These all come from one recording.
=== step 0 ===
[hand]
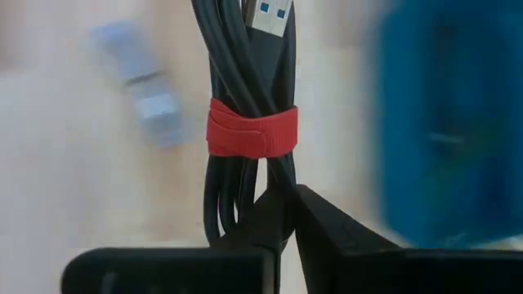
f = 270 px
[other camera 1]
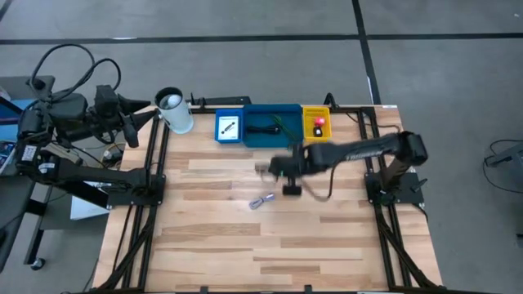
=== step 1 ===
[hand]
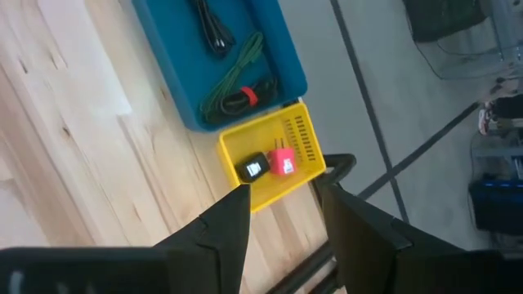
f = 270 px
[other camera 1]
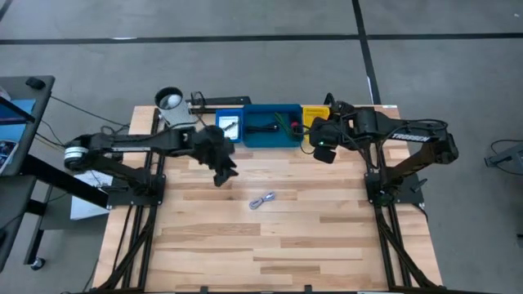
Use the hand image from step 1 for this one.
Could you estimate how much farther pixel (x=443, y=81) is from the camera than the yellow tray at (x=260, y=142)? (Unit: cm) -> I'd say 207.0 centimetres.
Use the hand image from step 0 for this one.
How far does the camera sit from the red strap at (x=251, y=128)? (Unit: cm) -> I'd estimate 9.2 centimetres.
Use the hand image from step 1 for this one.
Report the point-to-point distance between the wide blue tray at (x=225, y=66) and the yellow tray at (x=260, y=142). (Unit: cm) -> Approximately 12.9 centimetres.
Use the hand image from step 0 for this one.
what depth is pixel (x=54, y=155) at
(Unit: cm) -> It's roughly 20.7 centimetres from the lens.
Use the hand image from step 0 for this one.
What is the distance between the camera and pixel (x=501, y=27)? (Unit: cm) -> The depth is 31.4 centimetres.
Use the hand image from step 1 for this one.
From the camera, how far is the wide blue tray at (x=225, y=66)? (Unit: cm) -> Maybe 40.5 centimetres.
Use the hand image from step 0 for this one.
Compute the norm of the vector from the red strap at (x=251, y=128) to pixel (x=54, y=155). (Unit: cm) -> approx 19.8 centimetres
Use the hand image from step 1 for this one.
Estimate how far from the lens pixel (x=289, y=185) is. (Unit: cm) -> Maybe 38.9 centimetres.
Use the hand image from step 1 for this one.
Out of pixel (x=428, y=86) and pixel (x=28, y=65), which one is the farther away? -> Farther: pixel (x=428, y=86)
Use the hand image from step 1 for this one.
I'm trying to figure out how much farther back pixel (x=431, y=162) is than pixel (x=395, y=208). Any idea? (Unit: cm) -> Pixel (x=431, y=162) sits 31.1 centimetres further back.
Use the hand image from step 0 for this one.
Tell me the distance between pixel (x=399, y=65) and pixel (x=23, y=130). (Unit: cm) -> My estimate is 35.7 centimetres.
